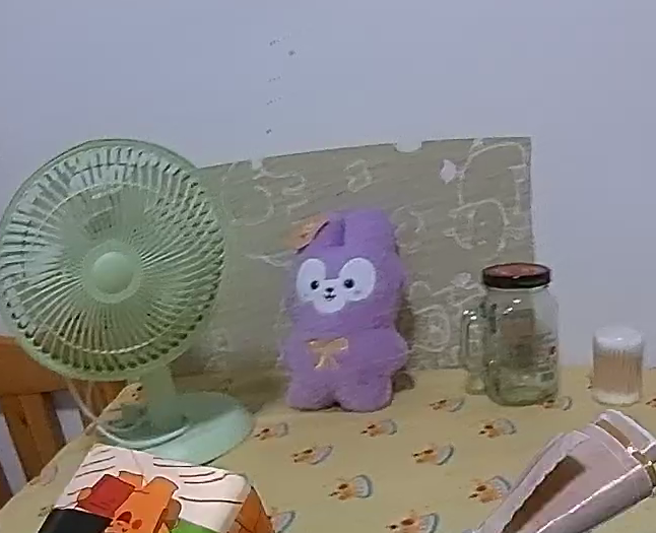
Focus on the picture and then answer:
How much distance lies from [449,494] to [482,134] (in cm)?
41.8

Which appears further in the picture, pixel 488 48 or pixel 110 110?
pixel 110 110

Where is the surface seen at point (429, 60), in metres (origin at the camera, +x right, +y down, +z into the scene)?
(0.108, -0.244, 0.698)

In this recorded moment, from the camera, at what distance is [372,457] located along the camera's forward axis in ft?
1.815

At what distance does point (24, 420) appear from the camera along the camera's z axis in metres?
0.875

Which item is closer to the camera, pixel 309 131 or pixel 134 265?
pixel 134 265

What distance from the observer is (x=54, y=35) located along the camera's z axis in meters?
0.779

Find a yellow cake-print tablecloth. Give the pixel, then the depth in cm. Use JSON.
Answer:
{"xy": [414, 485], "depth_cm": 49.5}

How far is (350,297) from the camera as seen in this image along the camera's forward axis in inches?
26.33

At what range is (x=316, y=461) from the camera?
1.850 feet

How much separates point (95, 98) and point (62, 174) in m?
0.331

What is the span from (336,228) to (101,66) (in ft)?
1.297

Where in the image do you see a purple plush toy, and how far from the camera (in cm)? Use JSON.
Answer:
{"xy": [340, 315], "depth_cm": 66.5}

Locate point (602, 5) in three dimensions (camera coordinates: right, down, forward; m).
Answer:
(0.299, -0.325, 0.642)

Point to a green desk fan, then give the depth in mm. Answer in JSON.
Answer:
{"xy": [115, 303], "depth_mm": 514}

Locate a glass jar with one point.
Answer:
[521,335]

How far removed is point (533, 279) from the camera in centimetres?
60.4

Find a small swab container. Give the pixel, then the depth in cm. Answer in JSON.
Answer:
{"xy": [619, 369], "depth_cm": 59.0}

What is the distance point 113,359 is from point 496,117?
48.3 centimetres

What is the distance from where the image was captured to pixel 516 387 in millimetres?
626

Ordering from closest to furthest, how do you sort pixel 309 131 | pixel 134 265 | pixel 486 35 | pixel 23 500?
pixel 134 265 < pixel 23 500 < pixel 486 35 < pixel 309 131

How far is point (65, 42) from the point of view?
0.777 metres
